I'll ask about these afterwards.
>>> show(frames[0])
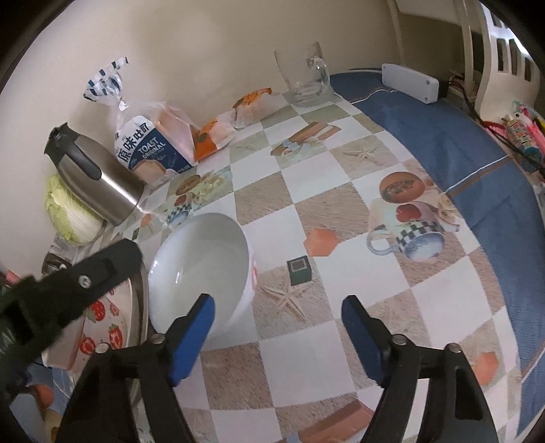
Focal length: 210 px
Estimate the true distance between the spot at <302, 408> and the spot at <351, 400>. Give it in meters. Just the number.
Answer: 0.039
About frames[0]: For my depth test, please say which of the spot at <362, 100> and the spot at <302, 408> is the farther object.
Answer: spot at <362, 100>
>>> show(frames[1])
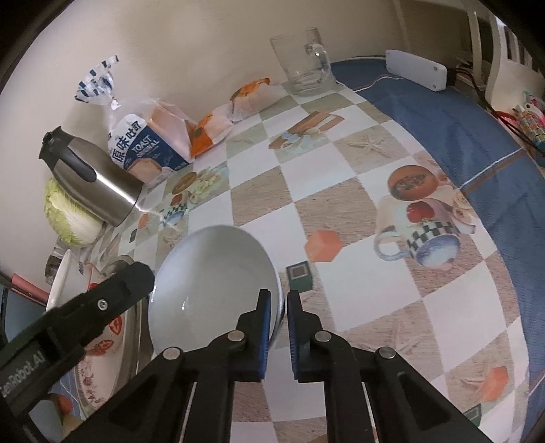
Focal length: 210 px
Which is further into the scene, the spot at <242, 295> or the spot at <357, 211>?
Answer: spot at <357, 211>
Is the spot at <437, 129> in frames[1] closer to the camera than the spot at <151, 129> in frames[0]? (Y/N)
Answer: Y.
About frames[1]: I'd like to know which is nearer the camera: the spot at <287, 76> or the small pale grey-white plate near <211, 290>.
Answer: small pale grey-white plate near <211, 290>
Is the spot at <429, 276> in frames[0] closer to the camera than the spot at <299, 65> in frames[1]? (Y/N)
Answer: Y.
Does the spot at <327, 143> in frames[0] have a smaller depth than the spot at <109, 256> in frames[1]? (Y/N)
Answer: Y.
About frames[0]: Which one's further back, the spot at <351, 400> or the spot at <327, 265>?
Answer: spot at <327, 265>
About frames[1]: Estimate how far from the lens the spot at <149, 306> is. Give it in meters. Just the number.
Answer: 0.141
